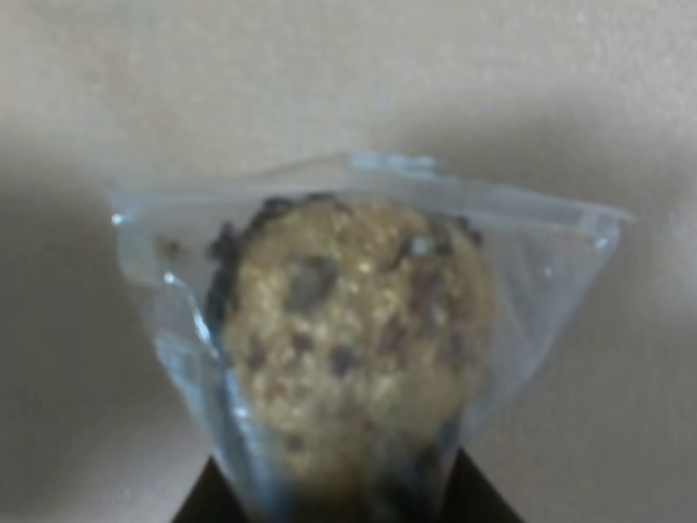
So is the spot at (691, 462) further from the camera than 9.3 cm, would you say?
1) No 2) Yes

2

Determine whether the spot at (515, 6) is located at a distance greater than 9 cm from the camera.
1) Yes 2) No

1

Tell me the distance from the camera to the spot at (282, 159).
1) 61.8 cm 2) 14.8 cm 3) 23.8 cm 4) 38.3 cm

2

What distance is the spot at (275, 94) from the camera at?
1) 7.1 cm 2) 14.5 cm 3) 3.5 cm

2

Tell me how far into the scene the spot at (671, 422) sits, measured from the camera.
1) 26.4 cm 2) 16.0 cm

2

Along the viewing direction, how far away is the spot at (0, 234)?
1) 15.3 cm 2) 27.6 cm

1

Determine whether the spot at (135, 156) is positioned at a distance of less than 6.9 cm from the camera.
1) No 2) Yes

1

